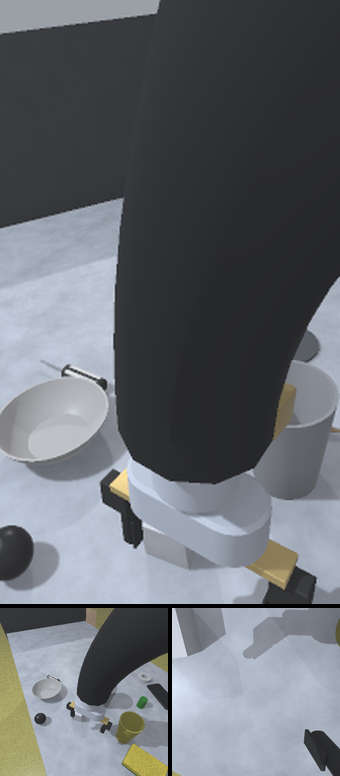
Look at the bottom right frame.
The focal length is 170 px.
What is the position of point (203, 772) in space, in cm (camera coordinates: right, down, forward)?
(-7.3, 11.1, 22.9)

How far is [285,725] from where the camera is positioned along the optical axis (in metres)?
0.20

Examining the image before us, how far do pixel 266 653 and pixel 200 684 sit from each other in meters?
0.08

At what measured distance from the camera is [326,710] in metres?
0.20

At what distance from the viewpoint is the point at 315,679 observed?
185 millimetres

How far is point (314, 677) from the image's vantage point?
184 millimetres

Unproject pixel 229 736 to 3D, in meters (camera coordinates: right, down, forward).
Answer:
(-0.034, 0.056, 0.210)

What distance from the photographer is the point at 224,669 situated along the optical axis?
180 mm

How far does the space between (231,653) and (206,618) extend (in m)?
0.04

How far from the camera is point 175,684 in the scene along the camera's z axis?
0.18 metres

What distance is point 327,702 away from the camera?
0.19m

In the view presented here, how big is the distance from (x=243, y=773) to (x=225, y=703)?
0.11m

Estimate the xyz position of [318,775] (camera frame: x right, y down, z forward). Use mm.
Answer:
(84, 114, 232)

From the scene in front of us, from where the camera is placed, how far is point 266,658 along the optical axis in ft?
0.58

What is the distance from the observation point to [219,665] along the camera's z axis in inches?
7.02

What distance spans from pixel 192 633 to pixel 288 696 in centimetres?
12.0

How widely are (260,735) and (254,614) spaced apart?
13.8 centimetres
